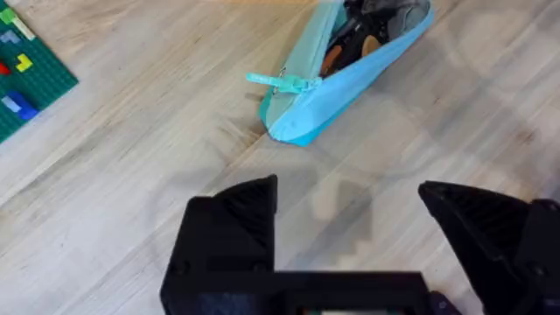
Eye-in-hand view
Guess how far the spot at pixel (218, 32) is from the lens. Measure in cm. around 41 cm
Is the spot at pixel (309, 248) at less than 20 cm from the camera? no
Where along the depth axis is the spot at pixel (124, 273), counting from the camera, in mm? around 365 mm
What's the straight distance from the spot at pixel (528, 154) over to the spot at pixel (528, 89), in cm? around 9 cm
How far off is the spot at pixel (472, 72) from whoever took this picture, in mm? around 443 mm
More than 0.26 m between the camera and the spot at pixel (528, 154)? yes
